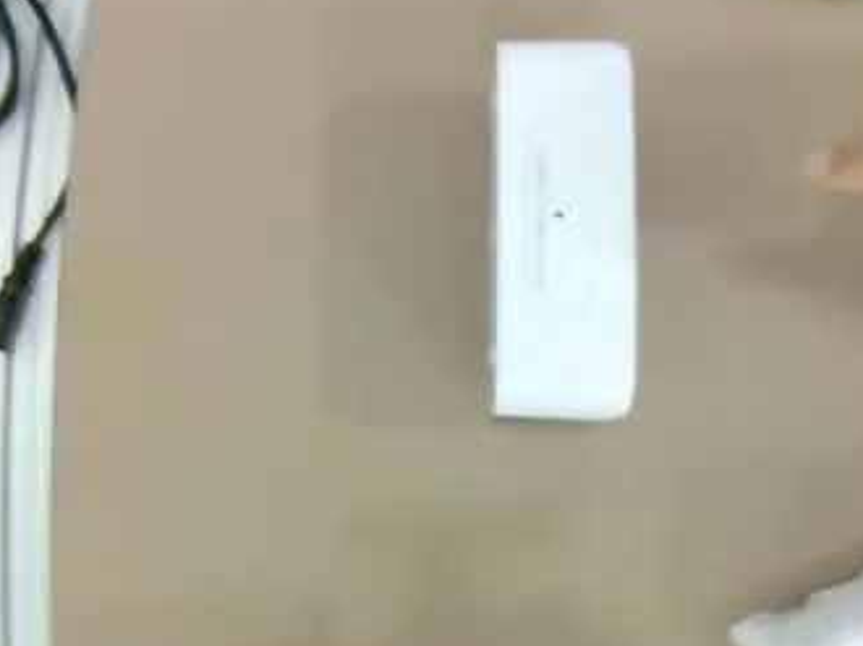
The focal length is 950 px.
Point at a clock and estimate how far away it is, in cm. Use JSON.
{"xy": [563, 231], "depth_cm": 31.1}
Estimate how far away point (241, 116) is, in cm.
37.7
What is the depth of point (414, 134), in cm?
37.9
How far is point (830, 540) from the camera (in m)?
0.390
